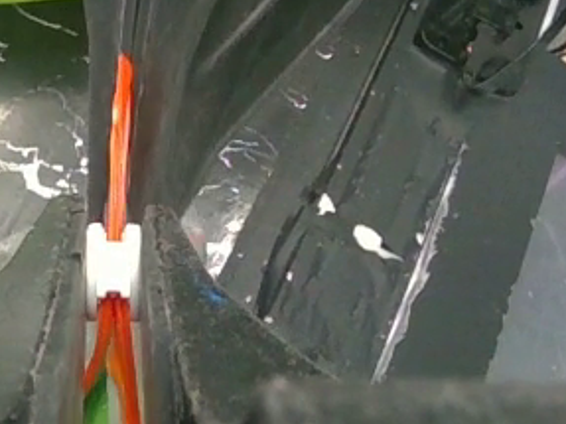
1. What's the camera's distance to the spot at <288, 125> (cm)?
48.6 centimetres
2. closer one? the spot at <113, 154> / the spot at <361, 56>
the spot at <113, 154>
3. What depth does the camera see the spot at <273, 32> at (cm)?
17.8 centimetres
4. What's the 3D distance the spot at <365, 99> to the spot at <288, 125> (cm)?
5.4 centimetres
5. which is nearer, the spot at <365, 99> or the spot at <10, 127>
the spot at <10, 127>
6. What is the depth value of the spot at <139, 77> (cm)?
14.7 centimetres
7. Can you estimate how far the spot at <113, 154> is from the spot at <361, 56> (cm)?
38.8 centimetres
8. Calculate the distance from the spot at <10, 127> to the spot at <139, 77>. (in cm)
29.7 centimetres
